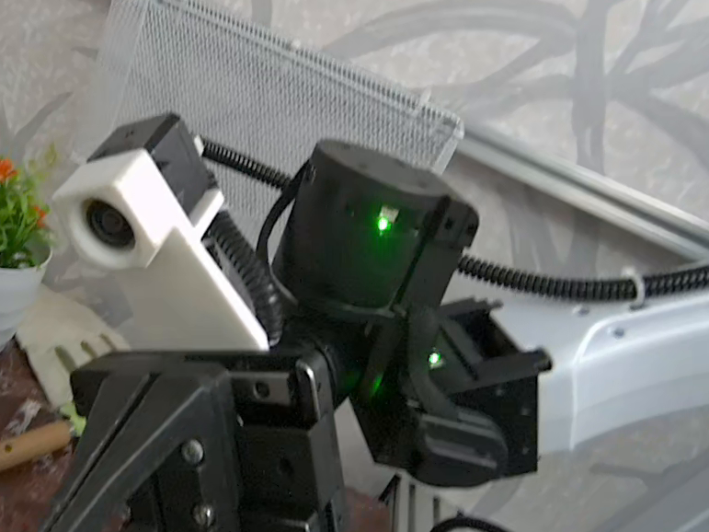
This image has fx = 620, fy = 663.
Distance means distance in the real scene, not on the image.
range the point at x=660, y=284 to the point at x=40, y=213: 0.482 m
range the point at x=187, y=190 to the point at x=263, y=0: 0.520 m
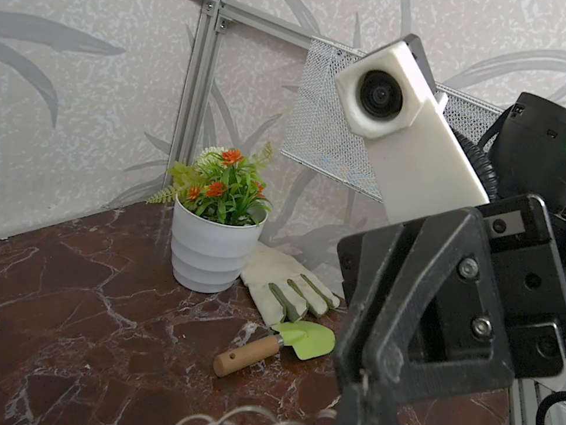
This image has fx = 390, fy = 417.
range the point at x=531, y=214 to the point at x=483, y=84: 0.508 m
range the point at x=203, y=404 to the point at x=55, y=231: 0.351 m
